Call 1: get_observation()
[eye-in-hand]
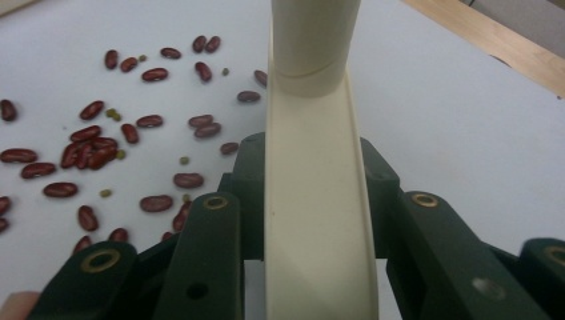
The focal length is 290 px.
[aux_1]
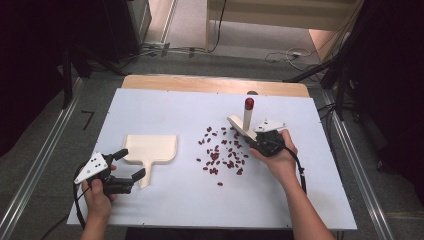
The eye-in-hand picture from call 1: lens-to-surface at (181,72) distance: 19.8 cm
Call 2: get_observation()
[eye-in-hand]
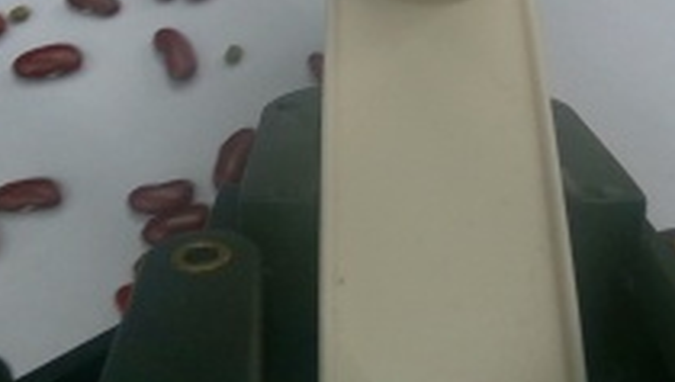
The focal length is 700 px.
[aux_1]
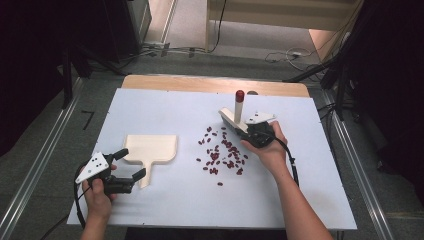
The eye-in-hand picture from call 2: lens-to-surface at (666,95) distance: 19.9 cm
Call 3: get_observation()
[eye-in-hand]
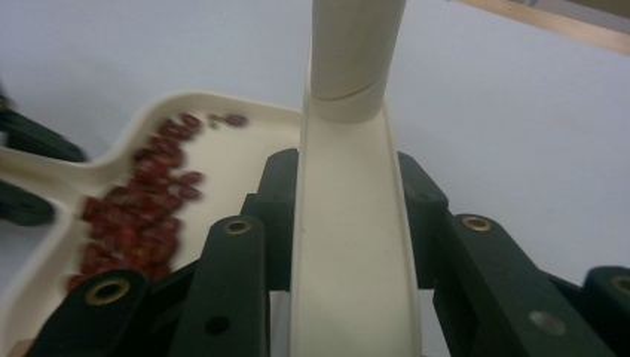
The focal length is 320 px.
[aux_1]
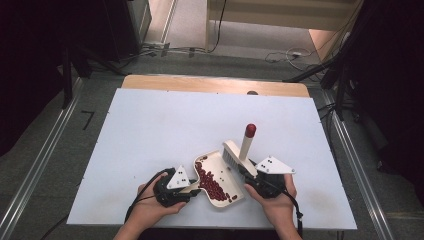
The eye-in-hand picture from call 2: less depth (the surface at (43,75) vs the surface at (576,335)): the surface at (576,335)
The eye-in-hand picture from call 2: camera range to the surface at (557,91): 19.5 cm
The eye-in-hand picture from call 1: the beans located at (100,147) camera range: 15.9 cm
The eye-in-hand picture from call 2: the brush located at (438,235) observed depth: 7.6 cm
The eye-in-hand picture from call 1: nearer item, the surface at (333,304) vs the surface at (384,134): the surface at (333,304)
